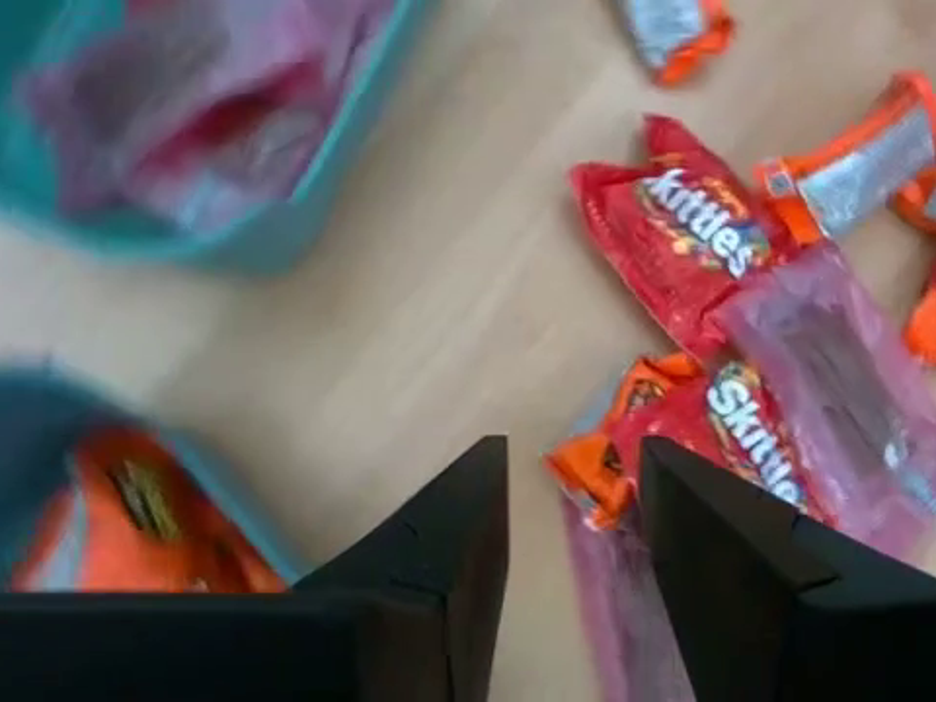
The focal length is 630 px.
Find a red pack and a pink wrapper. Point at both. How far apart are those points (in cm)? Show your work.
Red pack: at (687, 234), depth ≈ 22.7 cm
Pink wrapper: at (897, 474), depth ≈ 23.0 cm
Offset in the image plane ≈ 11.7 cm
Depth offset = 23.0 - 22.7 = 0.3 cm
Total distance = √(offset in the image plane² + depth offset²) = √(11.7² + 0.3²) = 11.7 cm
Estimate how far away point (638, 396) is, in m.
0.21
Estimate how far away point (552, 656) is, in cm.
21.8
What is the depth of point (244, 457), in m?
0.22
